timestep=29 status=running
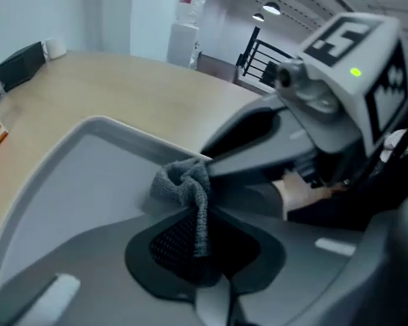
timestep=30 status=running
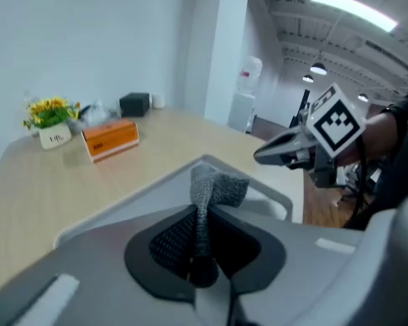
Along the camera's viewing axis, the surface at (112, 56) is 0.46 m out.
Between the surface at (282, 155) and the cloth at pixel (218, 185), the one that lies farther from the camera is the surface at (282, 155).
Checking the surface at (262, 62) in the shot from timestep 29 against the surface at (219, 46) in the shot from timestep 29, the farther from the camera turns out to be the surface at (219, 46) in the shot from timestep 29.
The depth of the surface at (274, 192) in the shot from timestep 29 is 0.14 m.
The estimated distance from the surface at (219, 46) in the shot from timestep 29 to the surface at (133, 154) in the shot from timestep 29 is 4.25 m.
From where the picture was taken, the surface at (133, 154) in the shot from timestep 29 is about 0.13 m away.
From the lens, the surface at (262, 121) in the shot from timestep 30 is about 3.64 m away.
